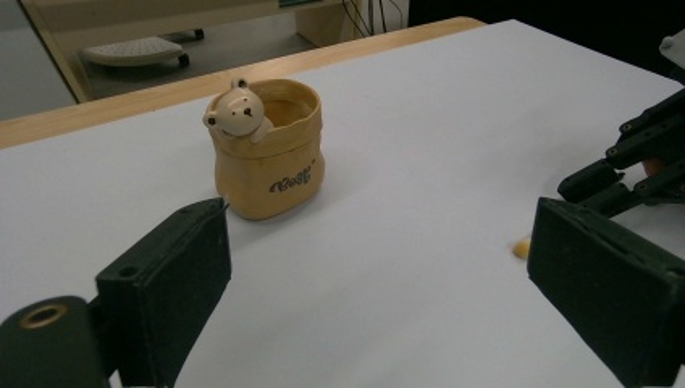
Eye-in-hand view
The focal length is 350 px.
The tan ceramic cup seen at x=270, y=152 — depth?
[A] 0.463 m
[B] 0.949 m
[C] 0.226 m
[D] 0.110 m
[C]
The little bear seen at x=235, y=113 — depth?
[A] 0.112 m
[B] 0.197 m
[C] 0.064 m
[B]
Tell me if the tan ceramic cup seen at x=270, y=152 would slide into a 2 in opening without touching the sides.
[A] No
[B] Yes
[A]
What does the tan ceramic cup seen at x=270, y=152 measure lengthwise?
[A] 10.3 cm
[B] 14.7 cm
[A]
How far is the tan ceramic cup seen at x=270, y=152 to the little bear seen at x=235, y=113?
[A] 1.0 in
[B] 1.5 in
[B]
